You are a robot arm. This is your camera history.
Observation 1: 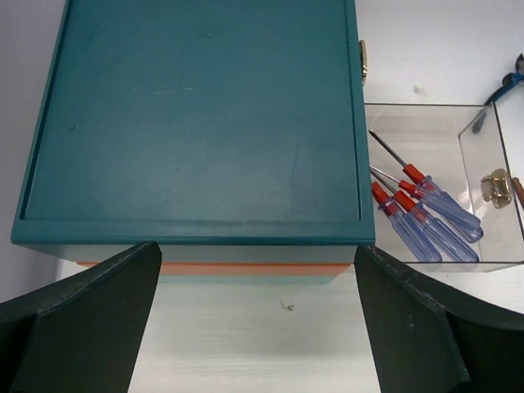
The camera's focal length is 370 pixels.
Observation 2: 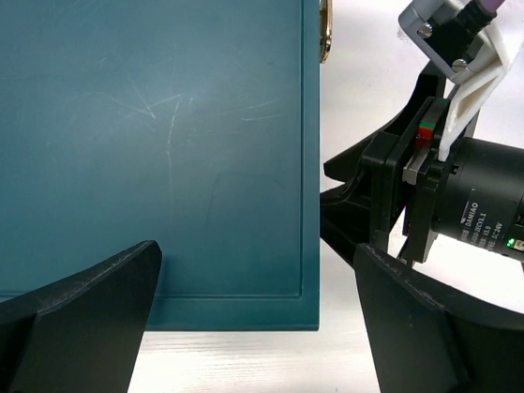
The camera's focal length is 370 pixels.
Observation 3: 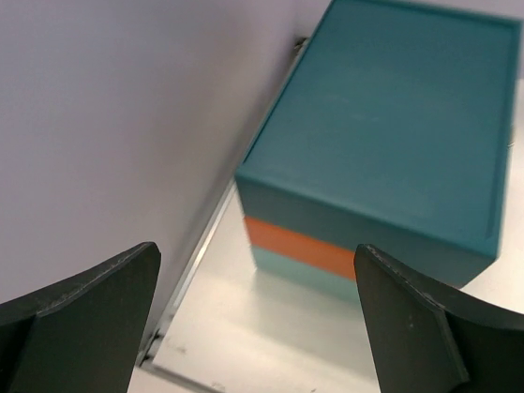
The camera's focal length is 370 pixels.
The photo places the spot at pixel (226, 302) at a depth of 50.9 centimeters.
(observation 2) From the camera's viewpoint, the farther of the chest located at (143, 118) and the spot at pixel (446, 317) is the chest located at (143, 118).
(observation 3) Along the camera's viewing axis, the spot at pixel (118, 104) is 35.8 centimeters out.
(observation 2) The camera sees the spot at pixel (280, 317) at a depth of 15.3 centimeters.
